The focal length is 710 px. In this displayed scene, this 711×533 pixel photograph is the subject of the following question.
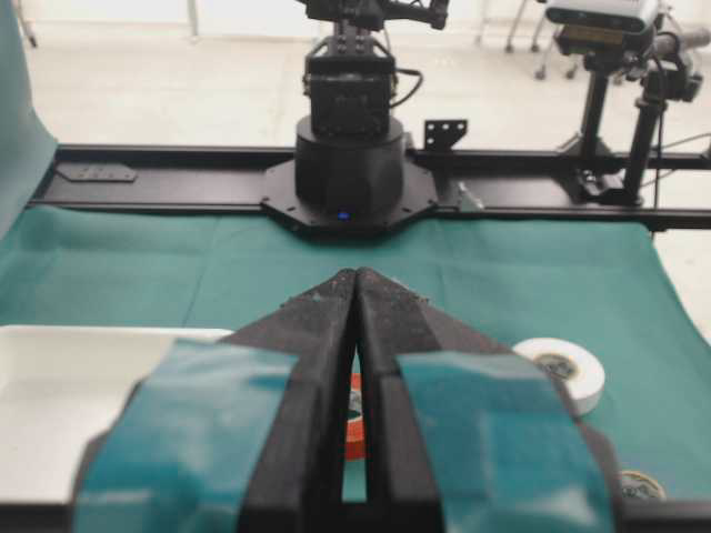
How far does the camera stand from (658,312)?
690 mm

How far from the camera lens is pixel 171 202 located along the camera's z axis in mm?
854

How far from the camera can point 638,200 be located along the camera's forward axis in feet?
2.936

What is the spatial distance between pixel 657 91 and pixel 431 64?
3.193 meters

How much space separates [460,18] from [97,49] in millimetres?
2105

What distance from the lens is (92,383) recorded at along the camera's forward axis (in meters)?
0.102

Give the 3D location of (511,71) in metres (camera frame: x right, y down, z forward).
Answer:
(0.884, -1.015, 3.772)

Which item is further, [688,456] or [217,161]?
[217,161]

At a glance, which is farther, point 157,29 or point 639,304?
point 157,29

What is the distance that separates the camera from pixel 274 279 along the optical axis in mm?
729

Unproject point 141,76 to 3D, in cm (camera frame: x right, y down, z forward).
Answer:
(-105.5, -95.7, 364.1)

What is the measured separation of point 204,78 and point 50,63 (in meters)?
0.894

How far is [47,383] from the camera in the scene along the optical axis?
9.4 cm

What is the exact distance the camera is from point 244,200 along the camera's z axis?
865 mm

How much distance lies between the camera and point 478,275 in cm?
74.0

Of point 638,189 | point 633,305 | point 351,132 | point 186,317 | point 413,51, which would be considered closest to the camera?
point 186,317

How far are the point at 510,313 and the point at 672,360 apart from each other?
0.051 m

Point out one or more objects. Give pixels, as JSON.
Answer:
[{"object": "orange roll", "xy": [356, 426]}]
